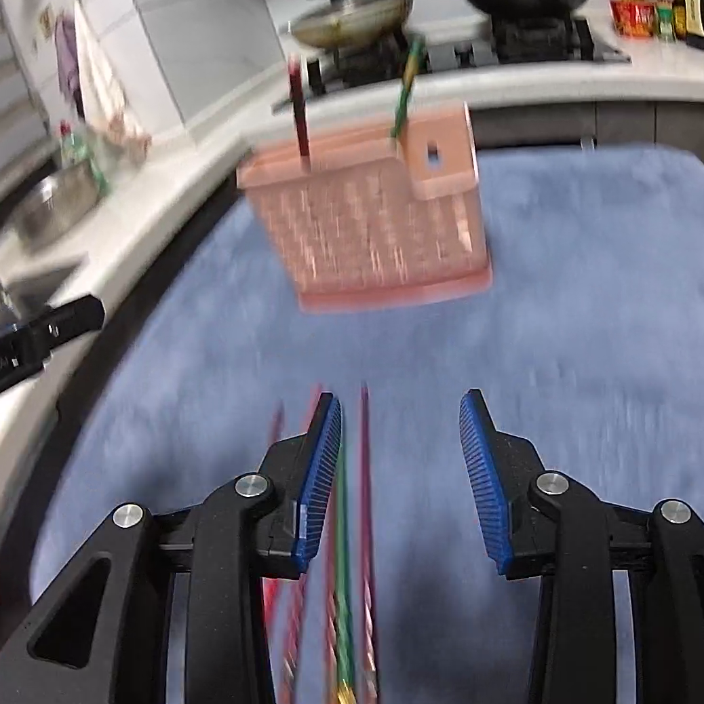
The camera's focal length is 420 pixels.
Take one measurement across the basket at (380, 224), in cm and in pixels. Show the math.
True span: about 16.2 cm
Edge pixels: (348, 126), (382, 306)
Apparent span = sqrt((382 - 348)^2 + (306 - 126)^2) = 183 px
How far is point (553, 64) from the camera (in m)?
0.67
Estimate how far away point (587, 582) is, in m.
0.05
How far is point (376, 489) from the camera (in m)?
0.26
